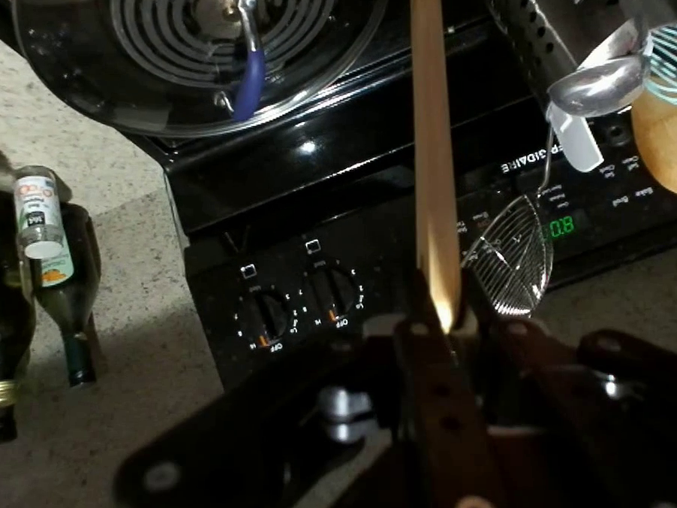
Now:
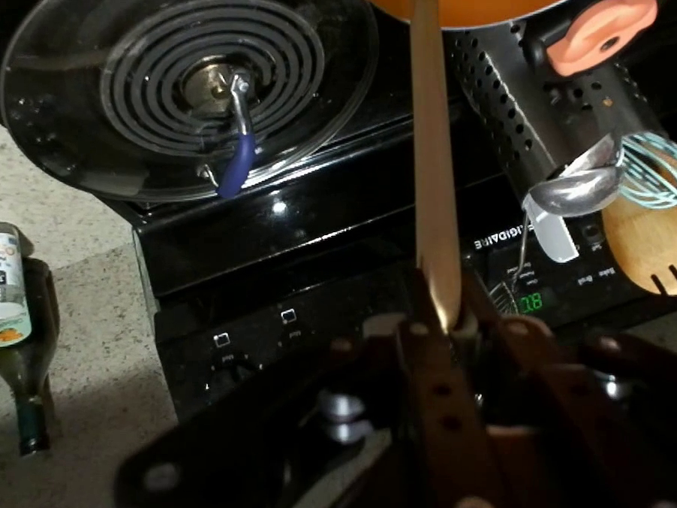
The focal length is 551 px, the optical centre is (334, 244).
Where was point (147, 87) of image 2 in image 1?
[158, 10]
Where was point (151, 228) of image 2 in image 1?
[178, 166]
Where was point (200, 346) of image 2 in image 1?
[228, 277]
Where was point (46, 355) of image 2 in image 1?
[88, 295]
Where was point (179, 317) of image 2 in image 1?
[208, 251]
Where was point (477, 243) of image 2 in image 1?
[504, 167]
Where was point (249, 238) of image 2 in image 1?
[274, 173]
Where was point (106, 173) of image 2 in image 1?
[131, 109]
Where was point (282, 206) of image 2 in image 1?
[305, 139]
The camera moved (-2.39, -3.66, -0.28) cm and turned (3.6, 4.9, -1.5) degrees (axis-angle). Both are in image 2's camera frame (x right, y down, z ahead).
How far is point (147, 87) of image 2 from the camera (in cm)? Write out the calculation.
Same point in image 1: (158, 10)
Lens distortion: small
Without the rotation = (158, 10) rotated by (-3.6, -4.9, 1.5) degrees = (116, 38)
Parallax in y = 38 - 87 = -49 px
Pixels from centre = 38 - 244 = -206 px
Depth = (focal length * move down - pixels from centre * move ahead) / parallax = (551 * (-3.66) - (-206) * (-0.28)) / (-49) = (-2016.66 - 57.68) / (-49) = -2074.34 / (-49) = 42.3 cm
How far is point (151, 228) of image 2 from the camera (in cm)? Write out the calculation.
Same point in image 1: (178, 166)
Lens distortion: small
Without the rotation = (178, 166) rotated by (-3.6, -4.9, 1.5) degrees = (129, 195)
Parallax in y = 195 - 228 = -33 px
Pixels from centre = 195 - 244 = -49 px
Depth = (focal length * move down - pixels from centre * move ahead) / parallax = (551 * (-3.66) - (-49) * (-0.28)) / (-33) = (-2016.66 - 13.72) / (-33) = -2030.38 / (-33) = 61.5 cm
